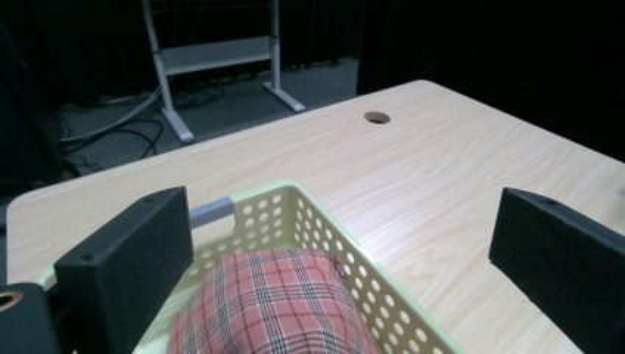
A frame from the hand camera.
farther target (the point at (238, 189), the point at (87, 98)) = The point at (87, 98)
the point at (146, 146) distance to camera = 176.7 centimetres
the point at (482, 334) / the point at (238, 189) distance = 31.6 centimetres
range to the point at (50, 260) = 32.8 centimetres
